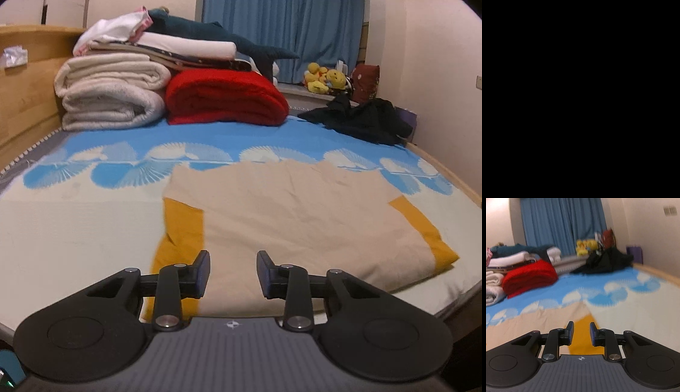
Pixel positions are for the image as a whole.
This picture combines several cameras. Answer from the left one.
In the comparison between the bed at x=75, y=229 and the red blanket at x=226, y=96, the closer to the camera is the bed.
The direct distance between the surface at x=187, y=91 and the surface at x=250, y=89 works out to 276 mm.
The camera sees the blue curtain at x=286, y=33 at a depth of 1711 mm.
The dark teal plush at x=217, y=33 lies at roughly 927 mm from the camera.
Relative to the camera, the beige garment at x=301, y=223 sits at a depth of 327 mm.
Behind the surface at x=316, y=208, at a greater camera distance, sits the surface at x=153, y=179, by 192 mm.
The distance from the beige garment at x=301, y=223 to the red blanket at x=226, y=96 is 783 mm.
The surface at x=250, y=89 is at a depth of 907 mm.
